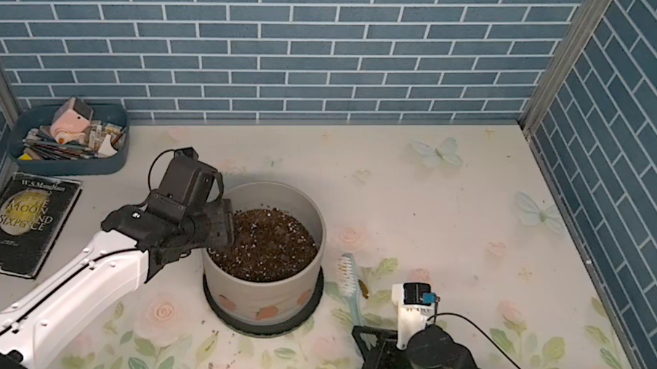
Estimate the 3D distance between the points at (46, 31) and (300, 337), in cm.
77.3
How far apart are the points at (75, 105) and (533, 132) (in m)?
1.05
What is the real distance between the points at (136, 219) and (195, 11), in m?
0.57
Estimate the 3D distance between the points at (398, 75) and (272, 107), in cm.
29.2
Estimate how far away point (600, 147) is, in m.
1.03
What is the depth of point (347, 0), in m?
1.02
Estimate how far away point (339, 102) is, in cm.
123.0
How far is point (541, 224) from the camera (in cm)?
106.9
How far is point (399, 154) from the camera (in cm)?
119.1
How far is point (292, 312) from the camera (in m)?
0.88
